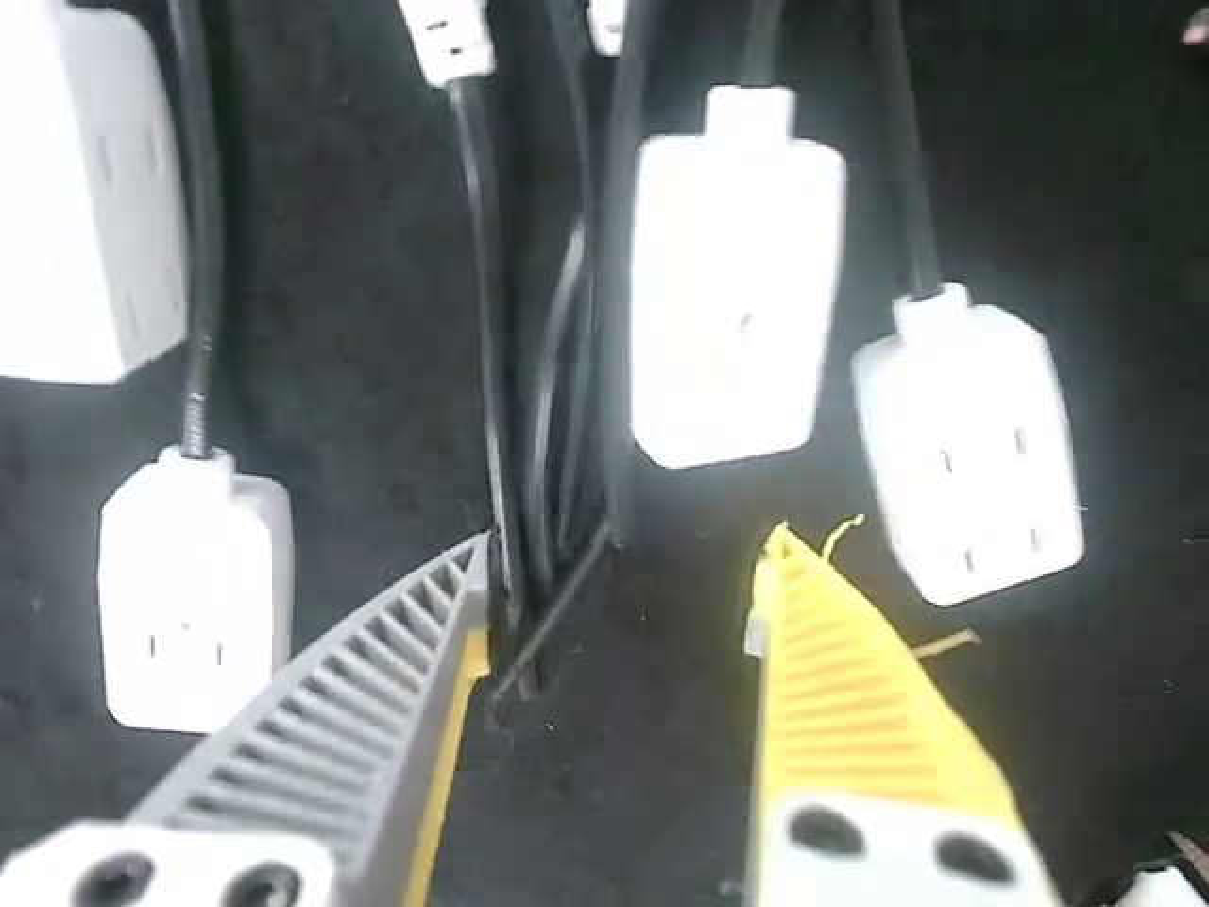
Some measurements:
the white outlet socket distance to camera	12.7 cm.
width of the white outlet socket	3.1 cm.
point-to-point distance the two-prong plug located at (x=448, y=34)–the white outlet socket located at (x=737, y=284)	5.5 cm.
